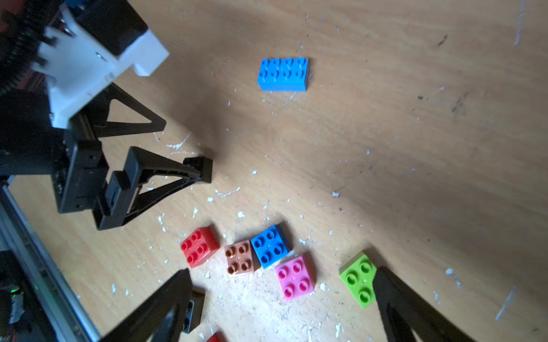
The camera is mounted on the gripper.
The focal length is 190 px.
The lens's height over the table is 226 mm.
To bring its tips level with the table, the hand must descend 125 mm.
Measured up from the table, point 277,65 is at 21 mm.
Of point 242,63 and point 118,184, point 118,184 is higher.
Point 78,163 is 139 mm above the table.
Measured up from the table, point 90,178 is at 127 mm.
